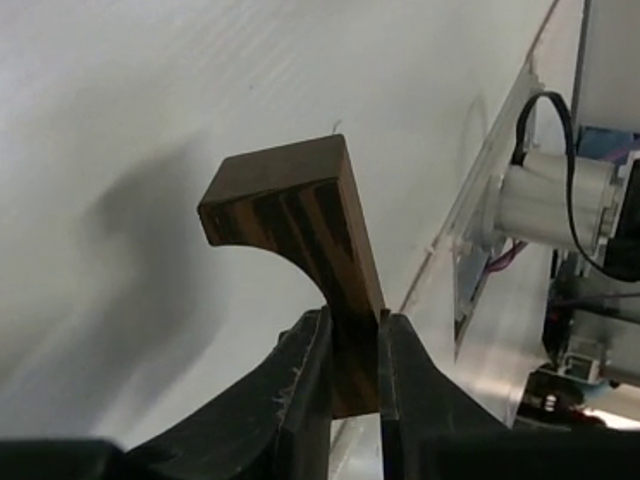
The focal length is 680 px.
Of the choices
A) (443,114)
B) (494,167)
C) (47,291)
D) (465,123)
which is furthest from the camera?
(494,167)

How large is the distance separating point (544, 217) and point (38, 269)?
1.221ft

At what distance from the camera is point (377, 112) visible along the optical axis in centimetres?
27.1

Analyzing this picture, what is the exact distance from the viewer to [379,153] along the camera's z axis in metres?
0.283

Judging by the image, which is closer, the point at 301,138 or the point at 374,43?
the point at 301,138

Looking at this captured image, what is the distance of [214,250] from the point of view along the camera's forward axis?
189 millimetres

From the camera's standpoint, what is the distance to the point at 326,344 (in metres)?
0.126

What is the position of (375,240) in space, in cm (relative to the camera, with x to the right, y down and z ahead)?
(2.5, 0.0, 30.2)

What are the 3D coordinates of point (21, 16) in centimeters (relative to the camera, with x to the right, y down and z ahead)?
(-5.1, -3.9, 12.1)

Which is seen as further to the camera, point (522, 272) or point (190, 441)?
point (522, 272)

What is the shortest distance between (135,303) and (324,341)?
0.195 feet

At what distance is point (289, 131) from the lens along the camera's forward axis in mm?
212

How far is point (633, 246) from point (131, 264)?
0.347 metres

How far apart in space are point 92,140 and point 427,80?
209mm

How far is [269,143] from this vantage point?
0.665 ft

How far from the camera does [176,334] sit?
18.2 cm

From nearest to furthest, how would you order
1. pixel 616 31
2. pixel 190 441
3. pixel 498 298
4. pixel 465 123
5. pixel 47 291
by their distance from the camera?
1. pixel 190 441
2. pixel 47 291
3. pixel 465 123
4. pixel 498 298
5. pixel 616 31

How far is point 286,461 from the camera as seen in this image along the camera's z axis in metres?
0.078

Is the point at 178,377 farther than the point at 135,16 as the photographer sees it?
Yes

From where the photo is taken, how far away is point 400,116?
0.295 metres

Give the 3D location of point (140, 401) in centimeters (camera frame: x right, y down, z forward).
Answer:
(-4.5, 4.1, 17.5)

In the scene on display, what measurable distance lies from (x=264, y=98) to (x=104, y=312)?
0.248 feet
